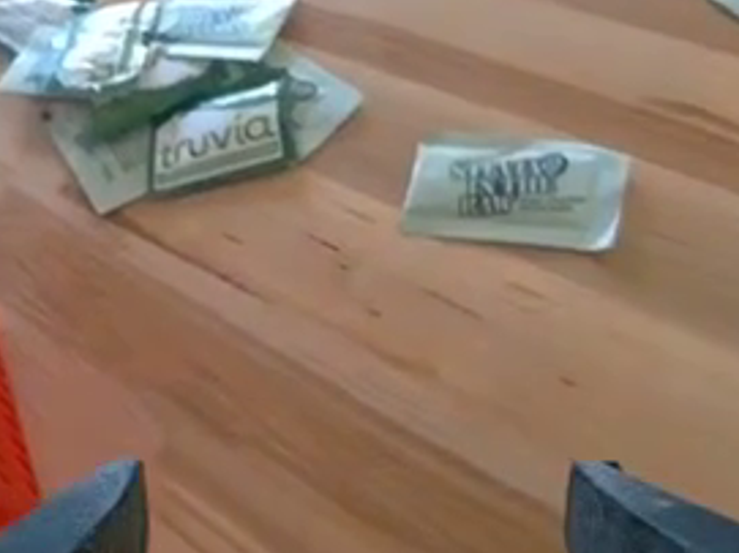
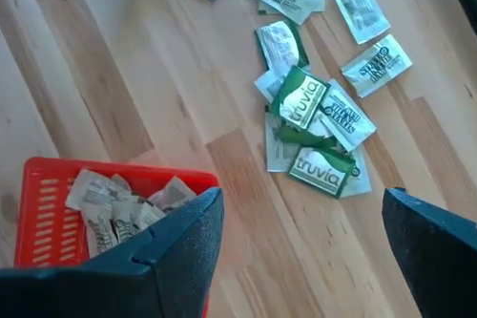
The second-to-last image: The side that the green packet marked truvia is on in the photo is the left.
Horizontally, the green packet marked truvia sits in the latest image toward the right.
